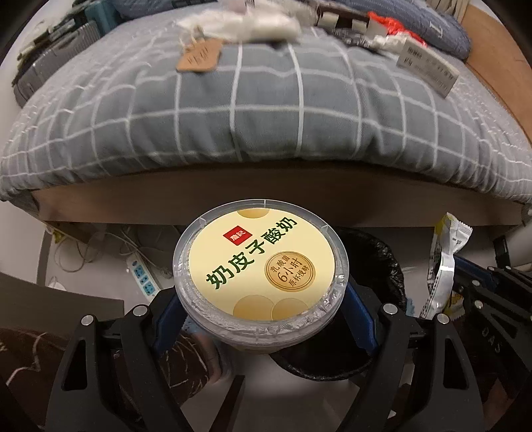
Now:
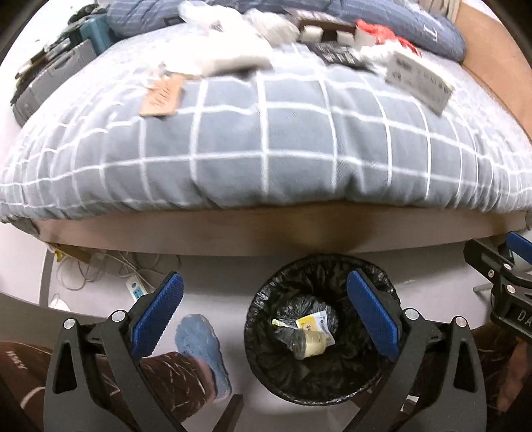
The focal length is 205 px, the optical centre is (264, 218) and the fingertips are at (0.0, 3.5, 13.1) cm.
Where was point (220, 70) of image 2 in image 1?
[254, 39]
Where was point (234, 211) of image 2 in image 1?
[257, 170]
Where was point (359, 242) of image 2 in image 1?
[365, 215]
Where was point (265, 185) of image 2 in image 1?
[300, 137]
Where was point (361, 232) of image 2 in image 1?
[370, 203]
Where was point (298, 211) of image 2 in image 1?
[316, 175]
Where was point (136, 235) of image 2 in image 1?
[148, 203]
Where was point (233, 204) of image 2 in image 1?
[266, 155]
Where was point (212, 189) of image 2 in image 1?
[248, 138]
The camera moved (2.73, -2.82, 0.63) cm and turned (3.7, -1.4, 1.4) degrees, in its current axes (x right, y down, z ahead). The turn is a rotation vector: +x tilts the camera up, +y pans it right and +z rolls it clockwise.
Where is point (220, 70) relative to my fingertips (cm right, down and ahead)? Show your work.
Match in image 1: (254, 39)
Lens distortion: too large to triangulate
Depth ≈ 13.5 cm
Right of the camera ≈ -3.6 cm
Down from the camera ≈ -12.3 cm
From the fingertips = (right, down, depth) - fingertips = (-3.6, -12.3, 13.5) - (0.0, 3.5, 13.1) = (-3.6, -15.8, 0.4) cm
Between the fingers? no
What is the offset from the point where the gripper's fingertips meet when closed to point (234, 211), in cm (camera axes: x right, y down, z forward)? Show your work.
Match in image 1: (257, 170)
Lens distortion: small
Corrected for the turn = (257, 170) rotated by (-3.7, 1.4, -1.4) degrees = (261, 184)
Shift in x = 261 - 234 = 27 px
Pixels from centre = 261 - 264 = -3 px
Depth = (focal length × move right - pixels from centre × move ahead) / shift = (205 × 2.73 - (-3) × 0.63) / 27 = (559.65 - (-1.89)) / 27 = 561.54 / 27 = 20.8 cm
Right of the camera = (x - centre x) × depth / focal length = (234 - 264) × 20.8 / 205 = -3.0 cm
Down from the camera = (y - centre y) × depth / focal length = (211 - 218) × 20.8 / 205 = -0.7 cm
From the fingertips = (right, down, depth) - fingertips = (-3.0, -0.7, 20.8) - (0.0, 3.5, 13.1) = (-3.0, -4.2, 7.7) cm
Between the fingers? no
